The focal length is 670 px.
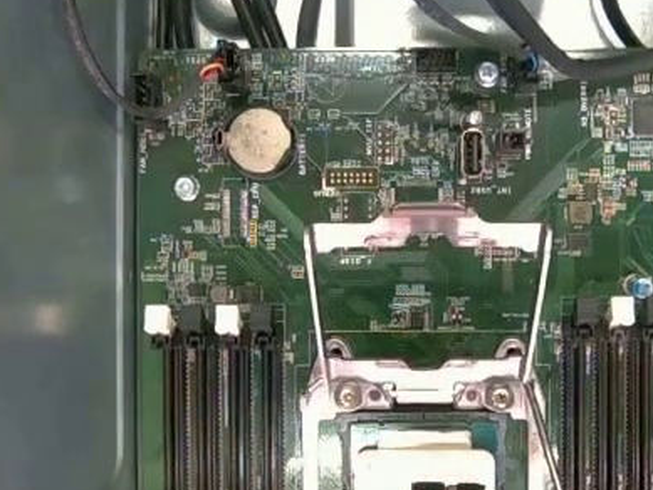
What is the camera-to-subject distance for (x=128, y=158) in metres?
0.22

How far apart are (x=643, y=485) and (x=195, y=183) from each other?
169 mm

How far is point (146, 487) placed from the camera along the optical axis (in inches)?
8.44

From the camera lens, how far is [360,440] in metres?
0.20

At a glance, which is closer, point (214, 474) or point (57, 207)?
point (57, 207)

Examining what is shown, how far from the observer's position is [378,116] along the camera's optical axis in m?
0.21

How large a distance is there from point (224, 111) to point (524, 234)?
0.345 feet

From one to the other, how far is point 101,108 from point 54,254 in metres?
0.05

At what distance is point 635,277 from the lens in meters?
0.20

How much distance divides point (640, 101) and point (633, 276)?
2.17 inches

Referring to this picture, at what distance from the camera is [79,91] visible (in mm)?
190

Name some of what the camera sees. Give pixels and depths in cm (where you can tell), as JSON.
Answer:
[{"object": "cpu cover", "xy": [428, 234]}, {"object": "coin cell battery", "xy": [255, 140], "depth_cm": 20.8}]

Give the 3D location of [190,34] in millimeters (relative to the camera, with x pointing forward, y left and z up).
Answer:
(232, 45, 71)

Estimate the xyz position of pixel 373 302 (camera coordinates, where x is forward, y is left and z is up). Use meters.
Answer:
(0.209, -0.015, -0.018)

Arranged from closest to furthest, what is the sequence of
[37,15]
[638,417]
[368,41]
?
[37,15]
[638,417]
[368,41]

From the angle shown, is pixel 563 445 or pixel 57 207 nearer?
pixel 57 207

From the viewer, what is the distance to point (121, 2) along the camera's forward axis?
0.21m

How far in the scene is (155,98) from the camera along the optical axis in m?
0.21
